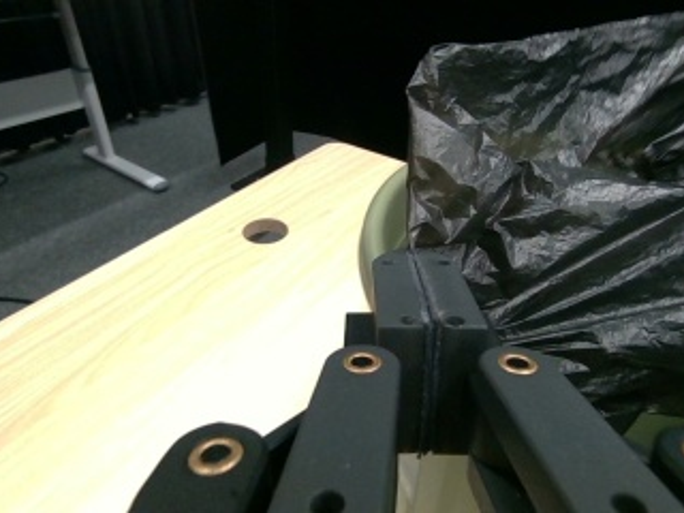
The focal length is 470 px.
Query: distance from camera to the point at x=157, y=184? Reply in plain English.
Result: About 6.1ft.
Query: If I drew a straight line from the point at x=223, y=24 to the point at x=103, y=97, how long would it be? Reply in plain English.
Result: Looks like 3.8ft.
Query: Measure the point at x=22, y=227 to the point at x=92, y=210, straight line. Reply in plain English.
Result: Roughly 0.7ft.
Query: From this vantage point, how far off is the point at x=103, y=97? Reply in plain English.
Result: I'd estimate 7.5ft.
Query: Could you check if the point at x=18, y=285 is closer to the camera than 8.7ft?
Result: Yes.
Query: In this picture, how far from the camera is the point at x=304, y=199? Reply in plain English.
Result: About 1.9ft.
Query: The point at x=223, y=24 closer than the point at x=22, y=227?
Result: Yes.
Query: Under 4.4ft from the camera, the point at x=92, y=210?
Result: No.
